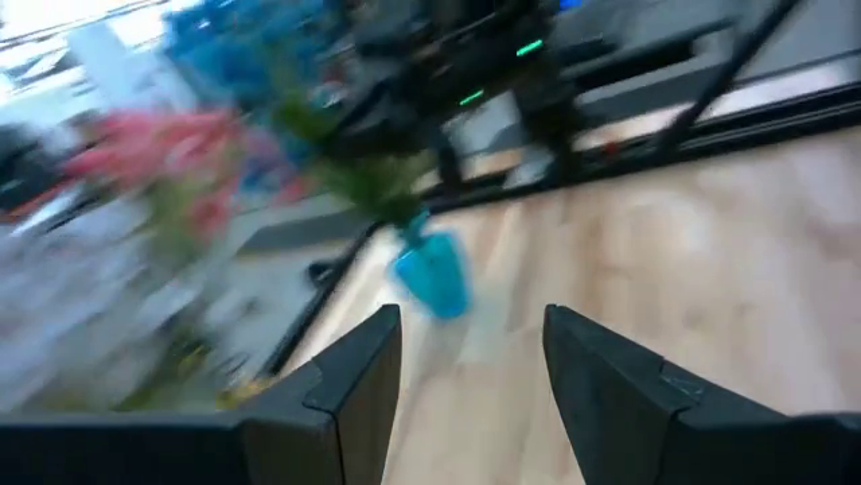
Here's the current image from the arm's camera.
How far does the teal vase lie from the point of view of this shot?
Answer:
approx. 0.506 m
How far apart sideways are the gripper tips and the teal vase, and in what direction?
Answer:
left 0.018 m
